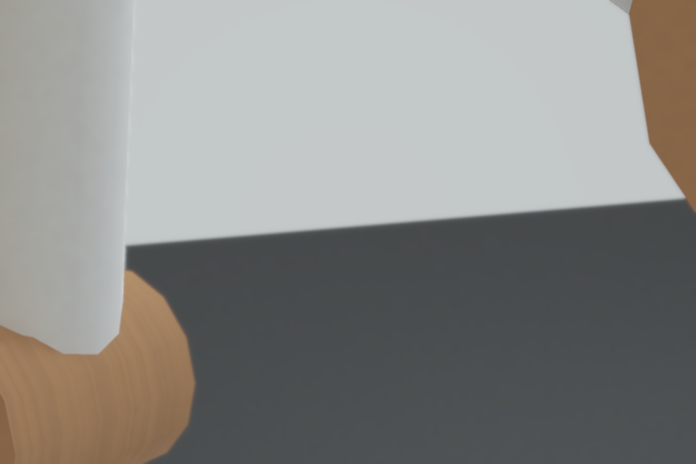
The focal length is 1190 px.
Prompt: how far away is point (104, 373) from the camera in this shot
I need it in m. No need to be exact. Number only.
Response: 0.4

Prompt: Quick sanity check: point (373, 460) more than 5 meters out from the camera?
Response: no

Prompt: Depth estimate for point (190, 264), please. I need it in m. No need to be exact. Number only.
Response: 4.7

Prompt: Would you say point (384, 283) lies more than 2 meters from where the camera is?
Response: yes

